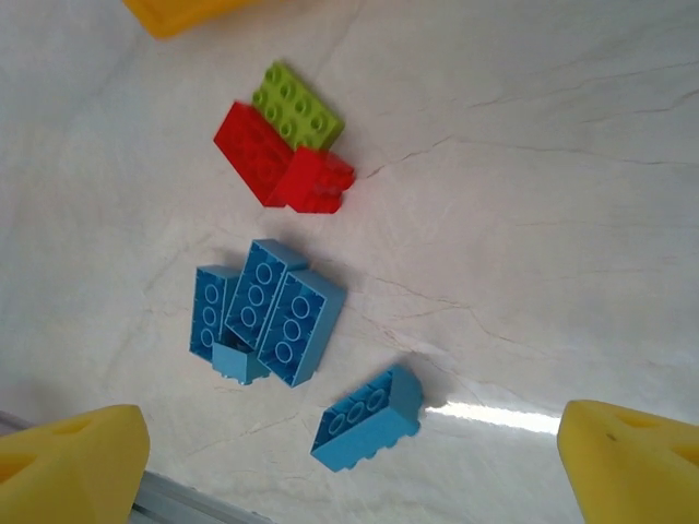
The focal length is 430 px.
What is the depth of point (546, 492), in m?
0.203
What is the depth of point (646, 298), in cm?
17.5
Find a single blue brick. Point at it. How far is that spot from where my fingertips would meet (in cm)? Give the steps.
Where the fingertips would meet: at (351, 425), depth ≈ 9.3 cm
Single blue brick: at (368, 418), depth ≈ 21.4 cm
Forward = object depth − fingertip depth = 21.4 − 9.3 = 12.1 cm
Right of the fingertips ≈ 1.1 cm
Down from the fingertips ≈ 4.2 cm
Distance = √(forward² + right² + down²) = √(12.1² + 1.1² + 4.2²) = 12.9 cm
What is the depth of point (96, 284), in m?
0.420
